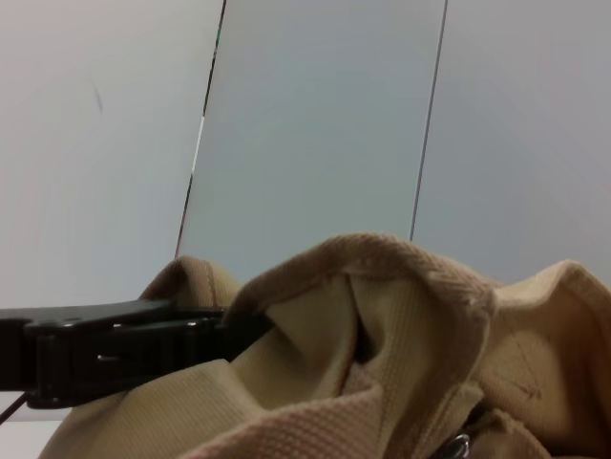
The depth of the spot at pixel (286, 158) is 29.6 in.
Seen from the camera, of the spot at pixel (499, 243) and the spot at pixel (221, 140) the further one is the spot at pixel (221, 140).
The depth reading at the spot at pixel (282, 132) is 30.3 in.
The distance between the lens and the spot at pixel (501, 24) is 23.6 in.
